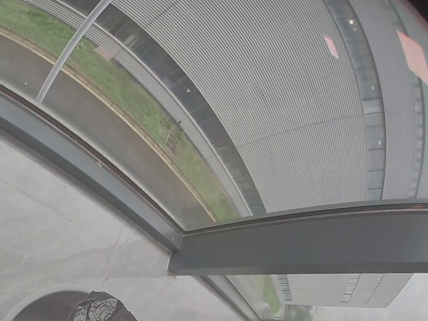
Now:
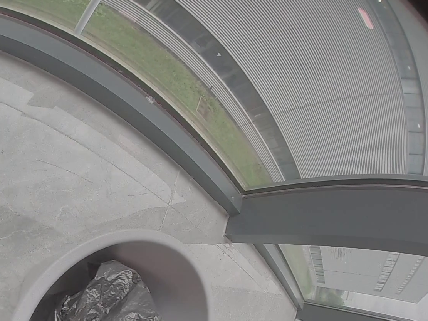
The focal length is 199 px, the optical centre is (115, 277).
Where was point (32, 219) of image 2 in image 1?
[4, 265]
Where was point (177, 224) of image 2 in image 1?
[123, 264]
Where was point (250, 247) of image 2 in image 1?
[196, 278]
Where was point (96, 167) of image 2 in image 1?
[54, 223]
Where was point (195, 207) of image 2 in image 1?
[139, 249]
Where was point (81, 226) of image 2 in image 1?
[41, 270]
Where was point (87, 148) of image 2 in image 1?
[47, 207]
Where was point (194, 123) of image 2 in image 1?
[137, 180]
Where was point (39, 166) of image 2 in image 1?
[10, 223]
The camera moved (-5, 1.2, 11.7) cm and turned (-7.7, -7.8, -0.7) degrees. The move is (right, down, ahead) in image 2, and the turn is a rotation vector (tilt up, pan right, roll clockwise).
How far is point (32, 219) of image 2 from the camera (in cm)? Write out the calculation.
Match in image 1: (4, 265)
Lens distortion: too large to triangulate
Estimated depth ≈ 32.7 cm
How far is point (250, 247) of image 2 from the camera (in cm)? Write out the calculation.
Match in image 1: (196, 278)
Lens distortion: too large to triangulate
Estimated depth ≈ 69.3 cm
